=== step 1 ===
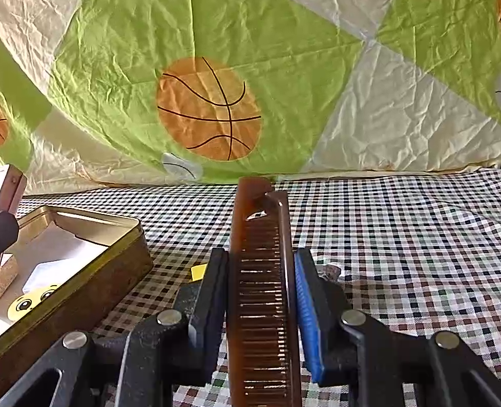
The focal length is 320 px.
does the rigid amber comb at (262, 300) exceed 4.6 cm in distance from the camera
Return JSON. {"estimate": true}
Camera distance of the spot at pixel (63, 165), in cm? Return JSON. {"estimate_cm": 52.9}
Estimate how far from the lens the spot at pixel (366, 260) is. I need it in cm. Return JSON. {"estimate_cm": 28.2}
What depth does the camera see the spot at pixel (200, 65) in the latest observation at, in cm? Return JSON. {"estimate_cm": 41.0}
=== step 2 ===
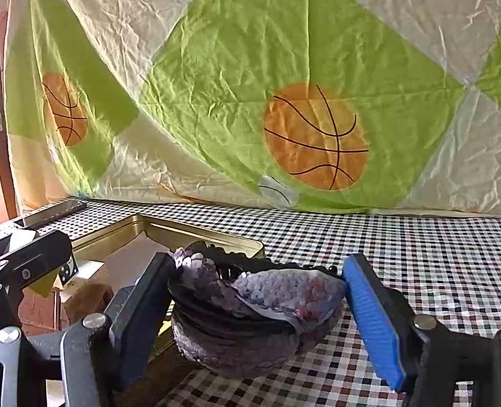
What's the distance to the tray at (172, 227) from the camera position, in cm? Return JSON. {"estimate_cm": 37.6}
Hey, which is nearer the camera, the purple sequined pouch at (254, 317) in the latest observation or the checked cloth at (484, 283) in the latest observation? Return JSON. {"estimate": "purple sequined pouch"}
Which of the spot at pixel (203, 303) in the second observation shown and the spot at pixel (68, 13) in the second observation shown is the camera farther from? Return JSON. {"estimate": "spot at pixel (68, 13) in the second observation shown"}
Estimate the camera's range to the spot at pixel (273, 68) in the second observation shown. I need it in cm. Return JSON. {"estimate_cm": 42.5}
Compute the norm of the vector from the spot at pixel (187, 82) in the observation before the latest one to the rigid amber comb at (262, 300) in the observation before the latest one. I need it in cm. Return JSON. {"estimate_cm": 38.9}
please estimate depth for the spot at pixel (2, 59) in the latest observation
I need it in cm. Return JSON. {"estimate_cm": 56.9}
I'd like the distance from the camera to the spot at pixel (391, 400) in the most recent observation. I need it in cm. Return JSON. {"estimate_cm": 16.8}
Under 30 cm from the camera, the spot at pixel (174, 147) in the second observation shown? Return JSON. {"estimate": false}
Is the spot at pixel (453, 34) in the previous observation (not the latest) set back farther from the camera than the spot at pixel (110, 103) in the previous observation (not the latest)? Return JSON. {"estimate": false}
